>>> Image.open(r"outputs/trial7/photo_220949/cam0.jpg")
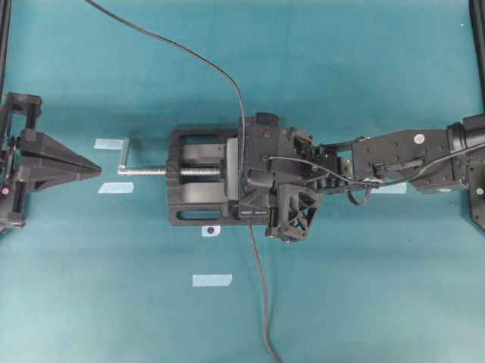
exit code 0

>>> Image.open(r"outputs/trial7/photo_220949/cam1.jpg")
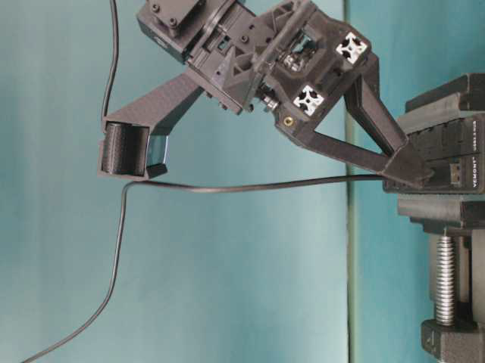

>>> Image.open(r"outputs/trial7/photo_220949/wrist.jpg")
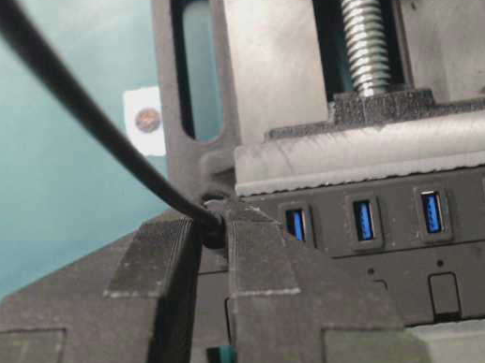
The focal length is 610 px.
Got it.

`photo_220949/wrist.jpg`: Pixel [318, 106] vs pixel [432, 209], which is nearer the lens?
pixel [432, 209]
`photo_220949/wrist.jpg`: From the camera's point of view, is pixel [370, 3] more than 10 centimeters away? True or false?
True
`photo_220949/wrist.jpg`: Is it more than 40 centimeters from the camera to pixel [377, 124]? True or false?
False
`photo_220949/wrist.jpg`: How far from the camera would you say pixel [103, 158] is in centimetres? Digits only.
25.5
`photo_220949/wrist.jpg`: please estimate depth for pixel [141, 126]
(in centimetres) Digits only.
25.5
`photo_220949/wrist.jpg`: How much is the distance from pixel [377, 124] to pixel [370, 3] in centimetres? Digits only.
4.7
